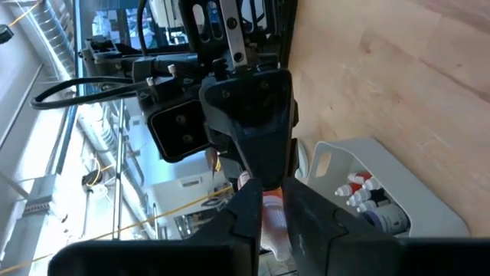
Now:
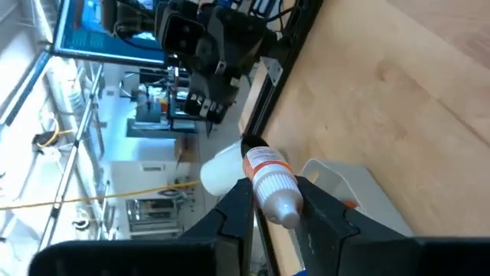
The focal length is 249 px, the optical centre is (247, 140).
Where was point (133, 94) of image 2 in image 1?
hidden
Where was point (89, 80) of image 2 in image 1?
[115, 116]
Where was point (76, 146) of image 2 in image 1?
[118, 179]
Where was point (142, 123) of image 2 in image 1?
hidden
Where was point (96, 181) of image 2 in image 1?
[143, 206]
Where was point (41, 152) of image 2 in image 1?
[91, 191]
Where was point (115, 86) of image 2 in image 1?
[139, 115]
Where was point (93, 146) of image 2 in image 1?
[132, 174]
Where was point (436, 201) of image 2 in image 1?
[441, 154]
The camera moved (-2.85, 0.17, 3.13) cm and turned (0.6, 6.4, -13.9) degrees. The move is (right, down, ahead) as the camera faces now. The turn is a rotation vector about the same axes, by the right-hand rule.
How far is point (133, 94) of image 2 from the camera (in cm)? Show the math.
In image 1: hidden, so can't triangulate
Depth ≈ 469.8 cm
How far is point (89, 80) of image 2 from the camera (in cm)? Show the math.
In image 1: (115, 116)
Lens distortion: small
Without the rotation = (115, 116) rotated by (-0.6, -6.4, 13.9) degrees = (88, 81)
Disparity in x = 88 - 89 = -1 px, too small to triangulate
Depth ≈ 461.9 cm
